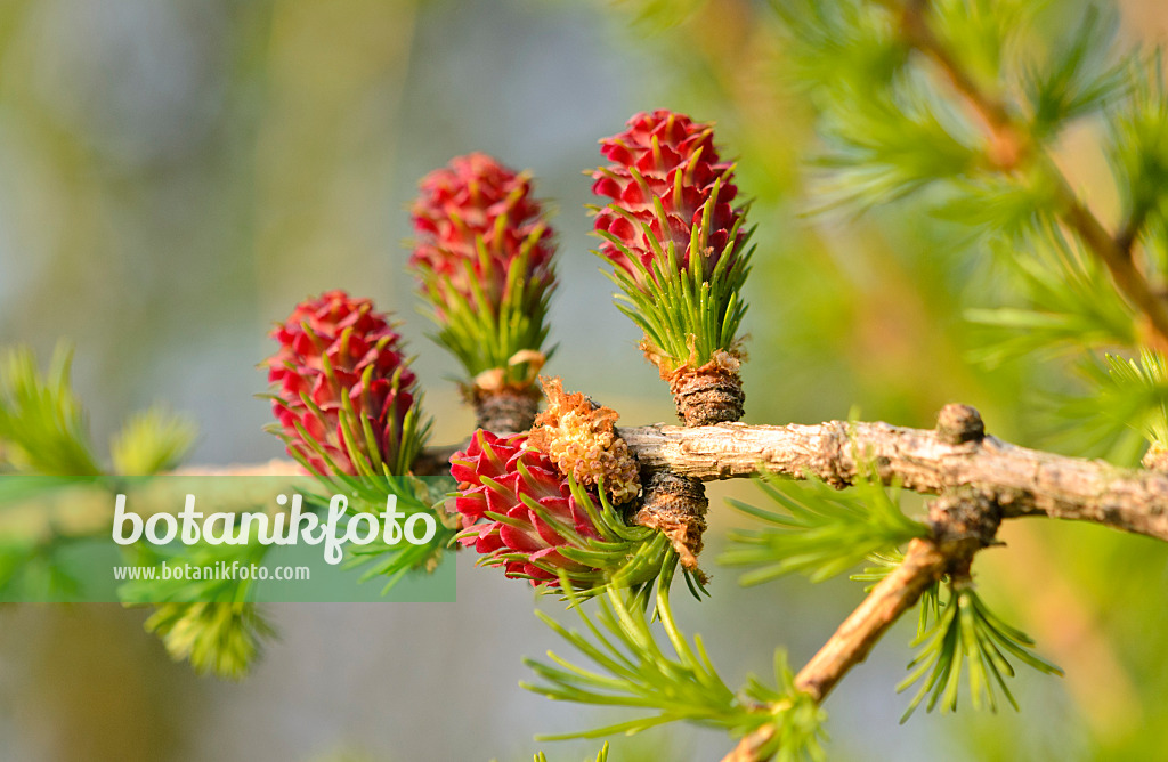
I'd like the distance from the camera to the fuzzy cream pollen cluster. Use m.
About 0.078 meters
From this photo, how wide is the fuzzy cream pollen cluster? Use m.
About 0.006 meters
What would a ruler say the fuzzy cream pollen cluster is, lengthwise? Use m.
About 0.011 meters
